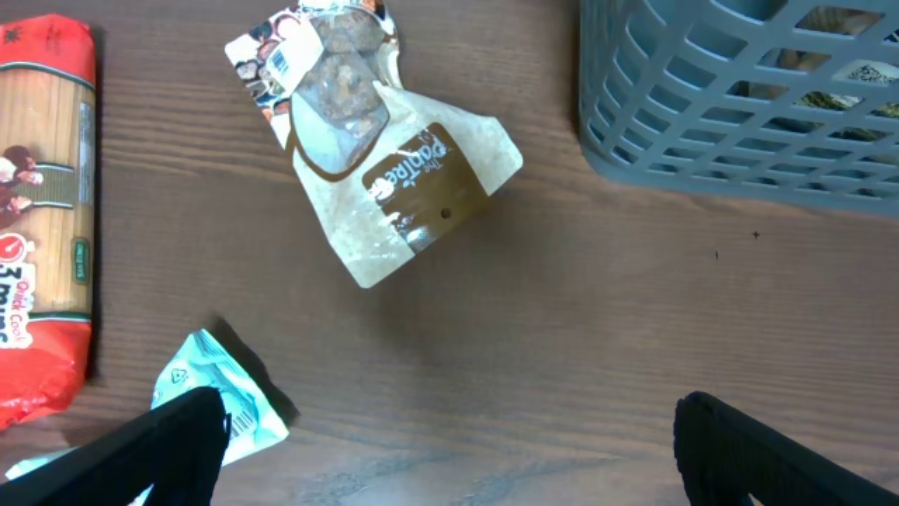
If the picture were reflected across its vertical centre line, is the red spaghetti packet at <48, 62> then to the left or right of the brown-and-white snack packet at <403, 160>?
right
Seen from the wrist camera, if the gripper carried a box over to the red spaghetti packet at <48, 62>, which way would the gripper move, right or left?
left
